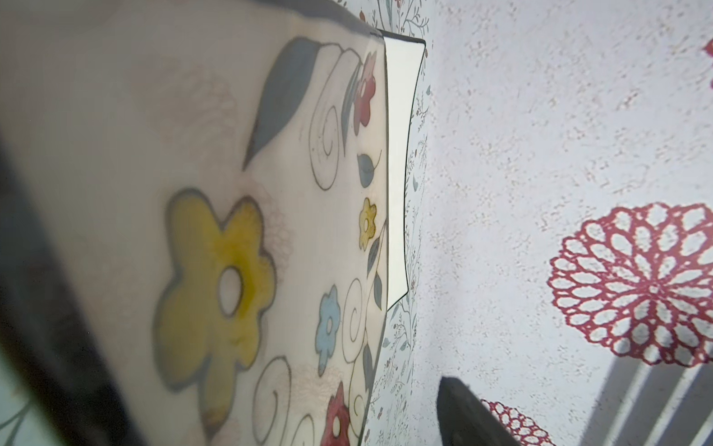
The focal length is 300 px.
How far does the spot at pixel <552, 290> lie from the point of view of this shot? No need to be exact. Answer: The spot at pixel <552, 290> sits about 45 centimeters away.
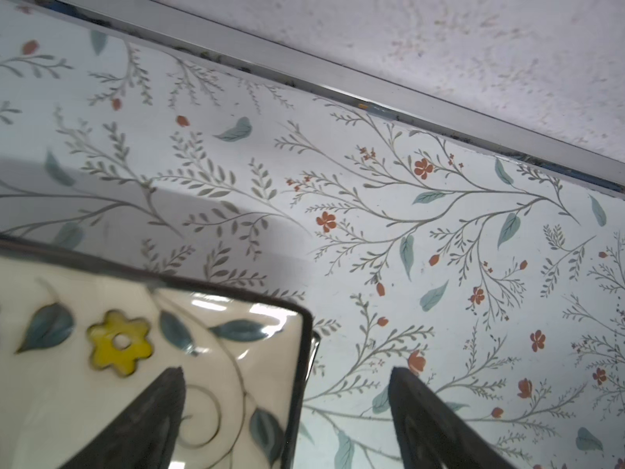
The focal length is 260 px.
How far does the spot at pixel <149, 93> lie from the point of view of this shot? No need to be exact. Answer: The spot at pixel <149, 93> sits about 17 centimeters away.
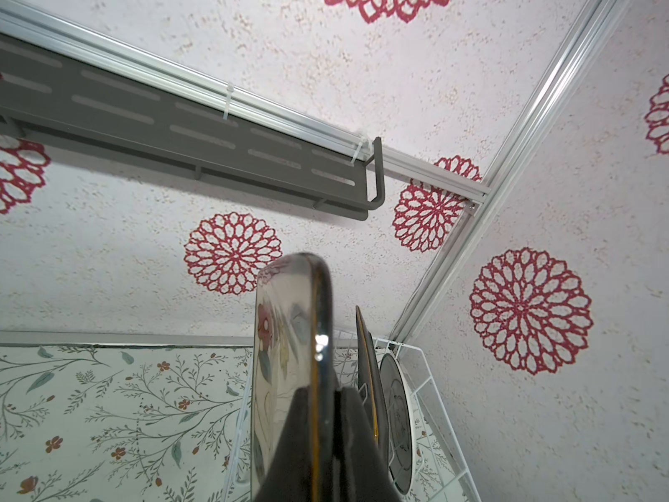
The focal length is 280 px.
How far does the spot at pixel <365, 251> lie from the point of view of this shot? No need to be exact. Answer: The spot at pixel <365, 251> sits about 61 centimeters away.
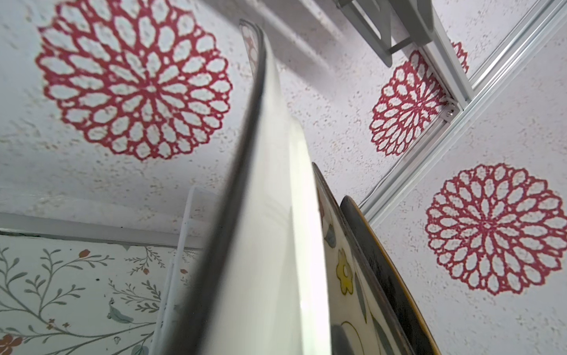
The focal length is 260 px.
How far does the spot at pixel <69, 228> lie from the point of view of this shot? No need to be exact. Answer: The spot at pixel <69, 228> sits about 33 centimeters away.
